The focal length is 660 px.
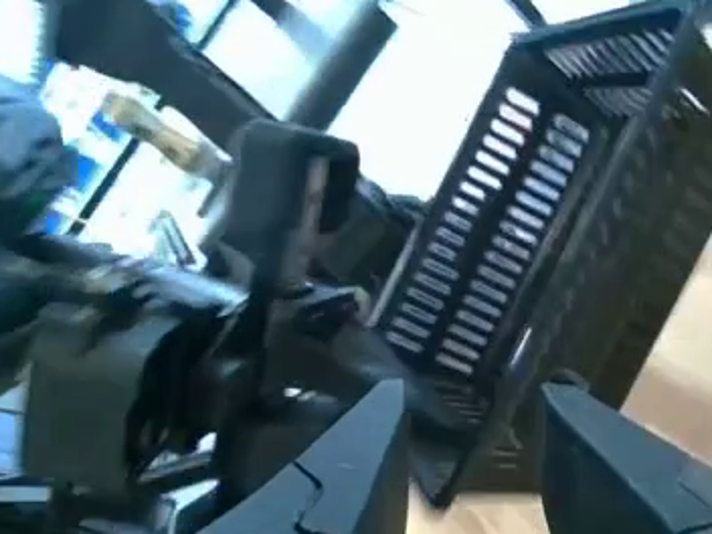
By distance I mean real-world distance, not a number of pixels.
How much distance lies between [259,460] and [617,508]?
177 mm

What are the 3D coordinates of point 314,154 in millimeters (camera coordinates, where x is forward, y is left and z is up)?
(233, 14, 39)

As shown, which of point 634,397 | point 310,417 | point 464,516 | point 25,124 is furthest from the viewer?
point 464,516

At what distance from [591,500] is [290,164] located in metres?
0.170

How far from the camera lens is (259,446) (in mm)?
230

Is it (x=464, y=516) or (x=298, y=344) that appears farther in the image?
(x=464, y=516)

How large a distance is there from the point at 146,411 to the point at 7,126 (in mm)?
128

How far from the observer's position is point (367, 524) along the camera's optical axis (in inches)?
2.42

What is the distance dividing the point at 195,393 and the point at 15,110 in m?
0.135

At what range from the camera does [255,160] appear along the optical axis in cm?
23.0

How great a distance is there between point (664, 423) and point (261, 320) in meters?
0.298

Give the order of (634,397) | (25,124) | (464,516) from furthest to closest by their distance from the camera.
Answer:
1. (464,516)
2. (634,397)
3. (25,124)

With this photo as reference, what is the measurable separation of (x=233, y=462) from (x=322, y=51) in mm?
806

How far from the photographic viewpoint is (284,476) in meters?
0.072

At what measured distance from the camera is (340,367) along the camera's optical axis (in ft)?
0.753

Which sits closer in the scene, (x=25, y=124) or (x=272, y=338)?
(x=272, y=338)

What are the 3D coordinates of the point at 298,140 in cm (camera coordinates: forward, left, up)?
(22.7, 1.9, 4.3)

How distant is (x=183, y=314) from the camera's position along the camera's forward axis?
8.28 inches

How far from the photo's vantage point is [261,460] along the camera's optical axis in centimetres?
23.0

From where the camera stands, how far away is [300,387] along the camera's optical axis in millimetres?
231

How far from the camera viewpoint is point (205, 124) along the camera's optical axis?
19.84 inches

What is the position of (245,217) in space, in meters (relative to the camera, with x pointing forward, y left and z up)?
(0.231, 0.037, 0.017)
